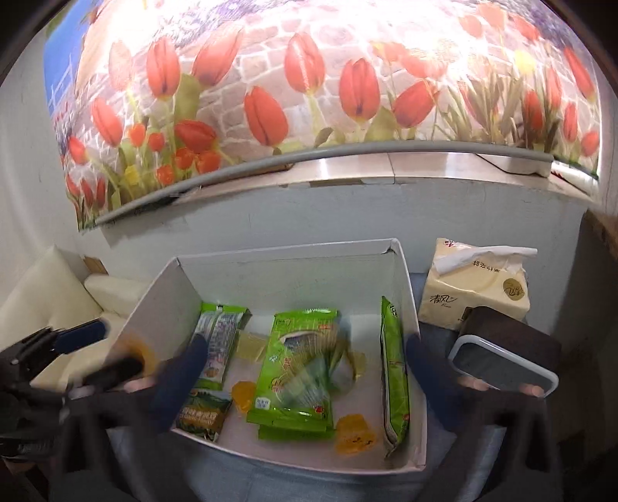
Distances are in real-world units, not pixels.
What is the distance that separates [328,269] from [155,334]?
0.232m

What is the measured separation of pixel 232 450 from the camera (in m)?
0.190

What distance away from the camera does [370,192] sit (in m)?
0.365

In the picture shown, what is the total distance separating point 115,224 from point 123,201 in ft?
0.789

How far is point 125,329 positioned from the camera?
20.6 centimetres

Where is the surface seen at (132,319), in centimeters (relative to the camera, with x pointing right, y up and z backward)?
(-20.0, -6.1, -21.9)

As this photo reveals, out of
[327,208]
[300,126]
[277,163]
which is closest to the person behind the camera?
[300,126]

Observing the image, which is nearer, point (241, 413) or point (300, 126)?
point (241, 413)

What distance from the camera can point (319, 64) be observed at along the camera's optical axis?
240 mm

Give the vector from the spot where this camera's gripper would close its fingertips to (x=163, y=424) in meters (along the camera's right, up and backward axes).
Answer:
(-0.057, -0.025, 0.064)

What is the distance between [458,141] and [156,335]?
51.4 centimetres

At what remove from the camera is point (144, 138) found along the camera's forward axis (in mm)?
339

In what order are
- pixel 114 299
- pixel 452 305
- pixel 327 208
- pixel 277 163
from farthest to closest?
pixel 114 299
pixel 327 208
pixel 277 163
pixel 452 305

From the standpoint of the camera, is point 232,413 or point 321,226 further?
point 321,226

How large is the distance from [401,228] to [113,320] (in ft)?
3.822

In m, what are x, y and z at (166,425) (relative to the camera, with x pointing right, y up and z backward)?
(-0.055, -0.063, -0.067)

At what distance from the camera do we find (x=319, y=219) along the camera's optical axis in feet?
1.380

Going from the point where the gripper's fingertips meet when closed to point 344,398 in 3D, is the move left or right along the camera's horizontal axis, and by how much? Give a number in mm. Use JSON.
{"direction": "right", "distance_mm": 42}

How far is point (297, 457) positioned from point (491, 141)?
0.513 meters

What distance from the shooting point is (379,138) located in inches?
12.12

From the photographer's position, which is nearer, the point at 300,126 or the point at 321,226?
the point at 300,126

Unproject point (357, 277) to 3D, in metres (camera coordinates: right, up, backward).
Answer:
(0.059, -0.012, -0.263)

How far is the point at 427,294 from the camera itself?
243 mm

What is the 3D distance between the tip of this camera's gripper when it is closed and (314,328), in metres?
0.148

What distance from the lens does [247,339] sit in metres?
0.303

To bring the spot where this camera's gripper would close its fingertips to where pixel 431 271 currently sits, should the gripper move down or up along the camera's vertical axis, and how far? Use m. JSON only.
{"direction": "up", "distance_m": 0.031}

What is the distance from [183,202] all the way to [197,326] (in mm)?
305
